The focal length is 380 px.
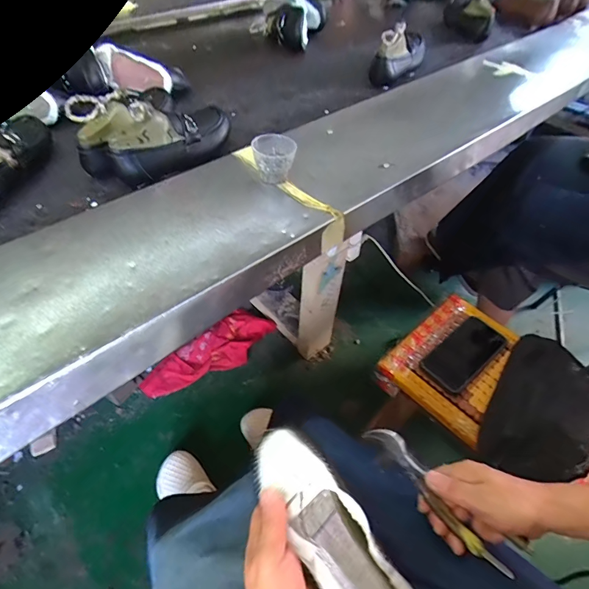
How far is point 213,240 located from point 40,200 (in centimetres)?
31.4

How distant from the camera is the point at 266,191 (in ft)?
1.840

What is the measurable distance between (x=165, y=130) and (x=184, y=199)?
0.476 ft

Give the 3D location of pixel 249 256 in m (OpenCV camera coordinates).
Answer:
(-0.056, -0.047, 0.473)

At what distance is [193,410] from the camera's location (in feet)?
3.436

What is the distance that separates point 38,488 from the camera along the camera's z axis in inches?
36.89

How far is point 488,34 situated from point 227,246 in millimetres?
1217

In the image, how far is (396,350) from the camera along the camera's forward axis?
682mm

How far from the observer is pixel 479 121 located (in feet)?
2.529

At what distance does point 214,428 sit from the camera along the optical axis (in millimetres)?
1036

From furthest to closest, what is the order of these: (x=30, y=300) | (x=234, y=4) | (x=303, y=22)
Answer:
1. (x=234, y=4)
2. (x=303, y=22)
3. (x=30, y=300)

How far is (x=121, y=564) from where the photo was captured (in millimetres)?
840

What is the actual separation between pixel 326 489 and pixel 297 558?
6.3cm

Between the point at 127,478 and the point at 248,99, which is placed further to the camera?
the point at 127,478

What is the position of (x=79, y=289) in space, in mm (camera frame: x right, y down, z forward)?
(-248, -5, 440)

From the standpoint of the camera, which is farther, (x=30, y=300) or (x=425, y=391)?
(x=425, y=391)

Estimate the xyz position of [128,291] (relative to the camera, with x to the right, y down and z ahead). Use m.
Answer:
(-0.192, -0.003, 0.441)

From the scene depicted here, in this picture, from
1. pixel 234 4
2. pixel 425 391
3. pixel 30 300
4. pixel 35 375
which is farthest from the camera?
pixel 234 4

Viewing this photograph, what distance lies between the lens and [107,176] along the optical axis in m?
0.637

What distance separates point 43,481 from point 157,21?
124.9cm

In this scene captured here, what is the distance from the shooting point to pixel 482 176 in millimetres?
1861

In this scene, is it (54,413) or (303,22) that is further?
(303,22)

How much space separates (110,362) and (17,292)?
143 millimetres
